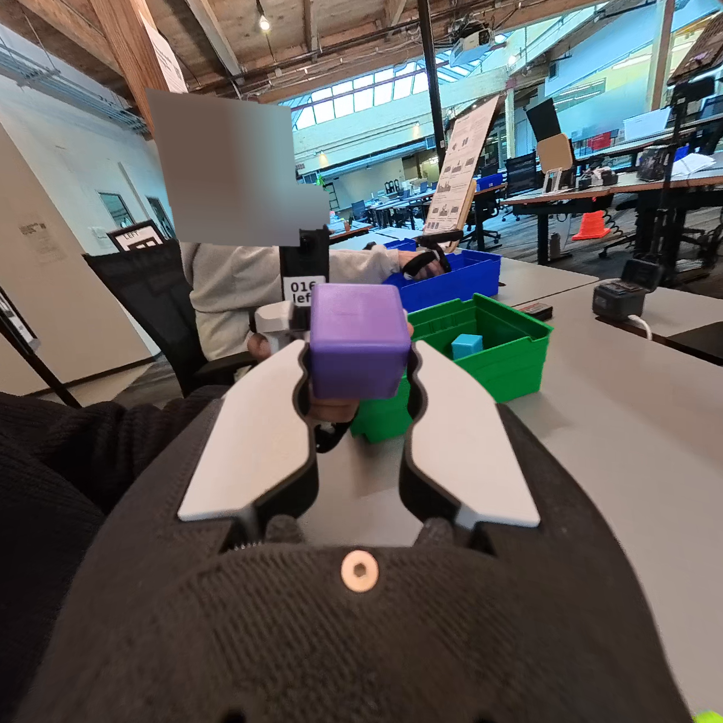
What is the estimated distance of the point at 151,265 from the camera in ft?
3.57

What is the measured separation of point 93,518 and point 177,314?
959 millimetres

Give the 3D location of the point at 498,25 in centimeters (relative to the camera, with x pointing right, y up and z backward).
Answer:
(216.3, 531.7, -479.4)

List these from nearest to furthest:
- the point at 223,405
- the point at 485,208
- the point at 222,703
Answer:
the point at 222,703 < the point at 223,405 < the point at 485,208

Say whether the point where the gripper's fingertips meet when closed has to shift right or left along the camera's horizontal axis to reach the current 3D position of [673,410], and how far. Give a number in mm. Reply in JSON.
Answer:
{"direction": "right", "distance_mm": 370}

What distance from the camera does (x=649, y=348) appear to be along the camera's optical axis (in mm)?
466

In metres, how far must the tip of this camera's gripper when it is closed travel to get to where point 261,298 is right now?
0.85

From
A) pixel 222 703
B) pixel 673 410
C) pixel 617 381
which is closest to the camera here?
pixel 222 703

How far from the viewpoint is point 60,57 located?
11.735 feet

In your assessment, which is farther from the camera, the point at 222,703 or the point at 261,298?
the point at 261,298

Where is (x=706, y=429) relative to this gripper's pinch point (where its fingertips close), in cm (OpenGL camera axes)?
(37.3, -8.1, -18.2)

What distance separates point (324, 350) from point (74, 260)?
4430 millimetres

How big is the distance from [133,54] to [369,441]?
1943 millimetres

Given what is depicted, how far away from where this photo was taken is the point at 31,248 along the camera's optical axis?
10.160 ft

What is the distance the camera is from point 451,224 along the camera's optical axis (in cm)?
107.6

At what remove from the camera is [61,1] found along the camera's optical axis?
9.628ft

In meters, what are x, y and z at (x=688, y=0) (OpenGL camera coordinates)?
(4.965, 5.479, -4.600)

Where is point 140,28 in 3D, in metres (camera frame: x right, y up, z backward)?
(-0.923, 1.390, -1.265)

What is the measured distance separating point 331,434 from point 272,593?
0.21 m

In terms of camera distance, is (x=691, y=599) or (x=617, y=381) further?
(x=617, y=381)

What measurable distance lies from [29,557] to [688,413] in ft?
2.11

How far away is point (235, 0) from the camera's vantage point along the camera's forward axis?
3605 mm

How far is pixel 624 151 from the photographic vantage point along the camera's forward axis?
3995mm

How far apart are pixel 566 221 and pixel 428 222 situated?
249.8 centimetres

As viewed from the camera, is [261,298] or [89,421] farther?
[261,298]

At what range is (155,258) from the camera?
1120 mm

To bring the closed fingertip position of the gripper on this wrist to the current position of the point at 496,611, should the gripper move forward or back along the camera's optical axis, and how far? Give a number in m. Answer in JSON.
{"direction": "back", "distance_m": 0.099}
